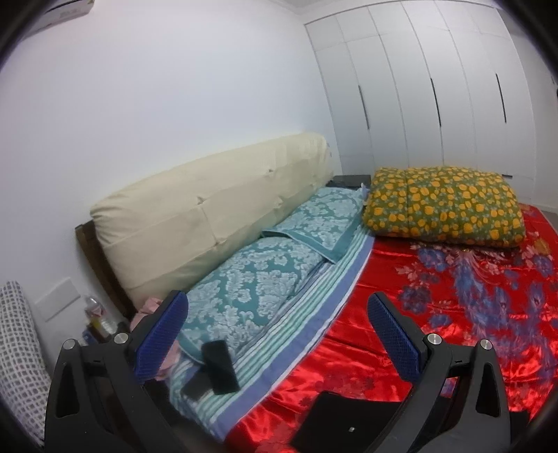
Quick sanity check: the surface at (152, 171) more than 44 cm out from the camera?
a. No
b. Yes

b.

ok so the surface at (332, 364) and the surface at (362, 129), which one is further away from the camera in this shot
a. the surface at (332, 364)
b. the surface at (362, 129)

b.

Please report the distance between the lens and the surface at (391, 365).
a. 42.9 cm
b. 92.3 cm
c. 20.0 cm
d. 198.5 cm

a.

Quick sanity check: the surface at (423, 165) more than 300 cm out from the camera?
a. Yes
b. No

b.

Looking at this photo, what's the depth of the surface at (381, 123)?
a. 116.6 cm
b. 288.3 cm
c. 453.2 cm
d. 183.4 cm

d.

What's the camera's distance to the surface at (274, 182)?
a. 112.9 cm
b. 39.0 cm
c. 66.3 cm

a.

